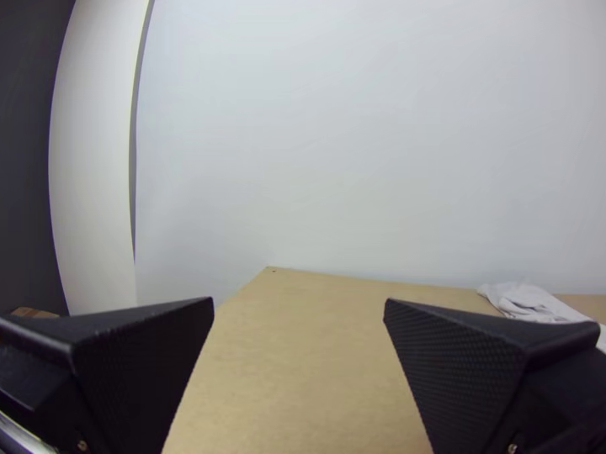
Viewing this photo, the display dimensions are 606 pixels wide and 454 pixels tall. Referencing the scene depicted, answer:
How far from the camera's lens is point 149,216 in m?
0.668

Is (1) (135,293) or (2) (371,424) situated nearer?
(2) (371,424)

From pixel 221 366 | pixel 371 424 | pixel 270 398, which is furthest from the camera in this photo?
pixel 221 366

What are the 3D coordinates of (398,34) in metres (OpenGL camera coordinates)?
(0.194, 0.390, -0.471)

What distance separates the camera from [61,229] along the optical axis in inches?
30.75

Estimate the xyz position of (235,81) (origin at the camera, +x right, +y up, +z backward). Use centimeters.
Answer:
(-14.5, 31.7, -56.2)

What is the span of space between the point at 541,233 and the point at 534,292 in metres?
0.143

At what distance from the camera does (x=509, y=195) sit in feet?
1.568

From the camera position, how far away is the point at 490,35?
42.0 cm

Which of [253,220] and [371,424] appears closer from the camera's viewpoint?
[371,424]

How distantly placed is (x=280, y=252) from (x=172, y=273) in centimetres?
30.2

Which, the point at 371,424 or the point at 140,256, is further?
the point at 140,256

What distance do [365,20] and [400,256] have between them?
1.623 ft

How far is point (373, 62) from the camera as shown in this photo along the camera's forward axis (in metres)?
0.496

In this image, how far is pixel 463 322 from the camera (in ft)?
0.202

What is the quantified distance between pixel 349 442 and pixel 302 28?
0.681 m

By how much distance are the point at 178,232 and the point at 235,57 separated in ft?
1.408

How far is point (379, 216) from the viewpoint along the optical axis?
54.7cm

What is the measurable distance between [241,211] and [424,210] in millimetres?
371

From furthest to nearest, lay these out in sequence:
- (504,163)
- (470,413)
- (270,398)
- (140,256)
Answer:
(140,256), (504,163), (270,398), (470,413)

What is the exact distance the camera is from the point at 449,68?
461 mm

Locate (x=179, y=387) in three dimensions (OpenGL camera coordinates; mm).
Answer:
(-38, -49, -74)

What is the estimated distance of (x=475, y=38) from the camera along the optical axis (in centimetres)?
43.1
